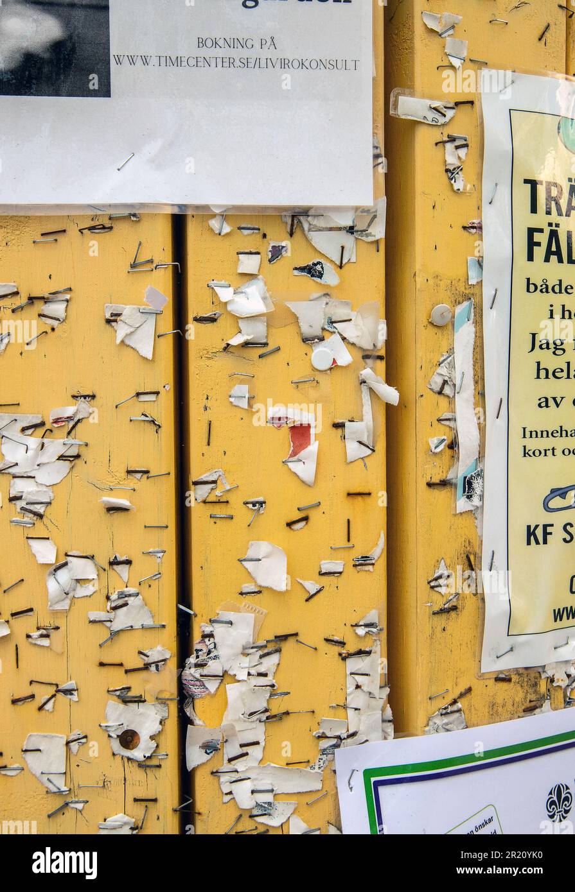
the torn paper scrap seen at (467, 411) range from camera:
388 millimetres.
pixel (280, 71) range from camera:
358 millimetres.
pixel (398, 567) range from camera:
397 millimetres.
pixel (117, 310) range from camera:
362 millimetres.
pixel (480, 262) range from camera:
386 millimetres.
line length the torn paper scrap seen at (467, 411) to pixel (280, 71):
185 millimetres.
